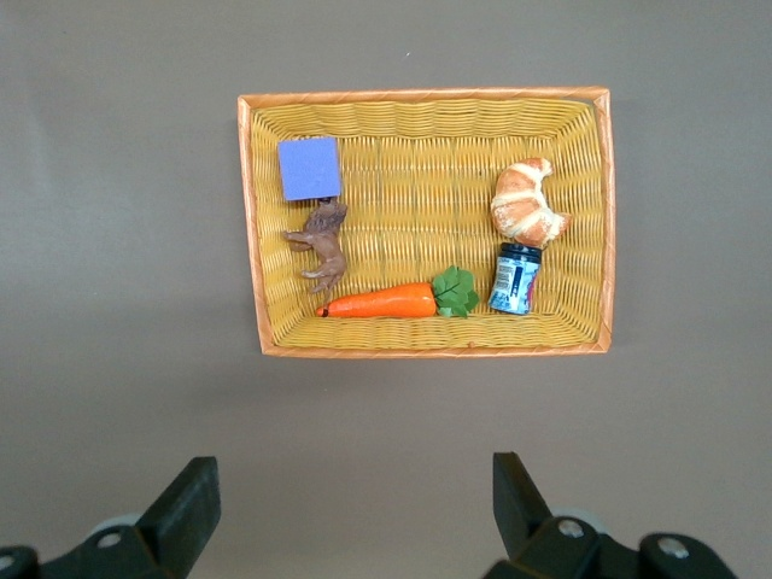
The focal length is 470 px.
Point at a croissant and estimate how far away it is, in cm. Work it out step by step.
Location: (521, 214)
Edge pixels: (511, 164), (541, 247)
Apparent size = sqrt((541 - 511)^2 + (247 - 164)^2) = 88 px
True size: about 9.8 cm
Distance = focal length * true size / apparent size = 470 * 9.8 / 88 = 52.3 cm
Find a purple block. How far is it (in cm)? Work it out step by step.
Location: (309, 159)
Edge pixels: (306, 139), (312, 198)
Apparent size = sqrt((312 - 306)^2 + (198 - 139)^2) = 59 px
True size: about 6.0 cm
Distance = focal length * true size / apparent size = 470 * 6.0 / 59 = 47.8 cm
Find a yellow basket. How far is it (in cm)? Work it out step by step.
Location: (425, 153)
Edge pixels: (247, 228), (614, 219)
Apparent size = sqrt((614 - 247)^2 + (228 - 219)^2) = 367 px
True size: about 39.3 cm
Distance = focal length * true size / apparent size = 470 * 39.3 / 367 = 50.3 cm
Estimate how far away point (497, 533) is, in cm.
60.9
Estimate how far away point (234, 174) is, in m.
0.56
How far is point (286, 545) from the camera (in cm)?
61.6
